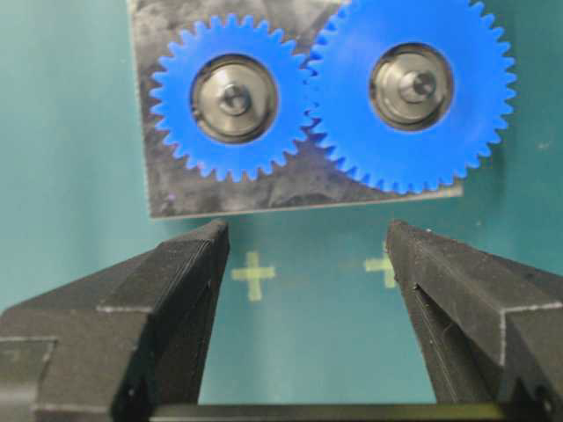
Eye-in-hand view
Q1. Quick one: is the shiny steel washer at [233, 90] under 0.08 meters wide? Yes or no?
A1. Yes.

